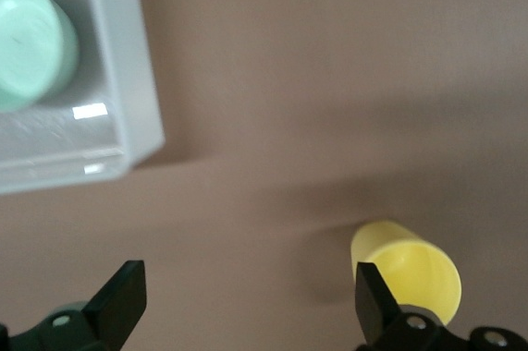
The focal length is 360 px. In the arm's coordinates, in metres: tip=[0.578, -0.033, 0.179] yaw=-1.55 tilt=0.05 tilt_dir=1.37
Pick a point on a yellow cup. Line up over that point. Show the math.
Yellow cup: at (421, 277)
Where the gripper would land: (271, 198)
Offset right in the image ≈ 0.135 m
Offset up in the image ≈ -0.070 m
Image right, in the arm's axes = (cos(yaw), sin(yaw)) = (cos(-1.55), sin(-1.55)) = (0.021, -1.000)
Image up, in the arm's axes = (-sin(yaw), cos(yaw)) = (1.000, 0.021)
Move = offset right × image right + offset up × image up = 0.135 × (0.021, -1.000) + (-0.070) × (1.000, 0.021) = (-0.067, -0.136) m
New position = tip + move = (0.578, -0.033) + (-0.067, -0.136) = (0.511, -0.169) m
Length of the move = √((-0.067)² + (-0.136)²) = 0.152 m
Lined up before moving (within 0.02 m)? 0.152 ≥ 0.02, so no
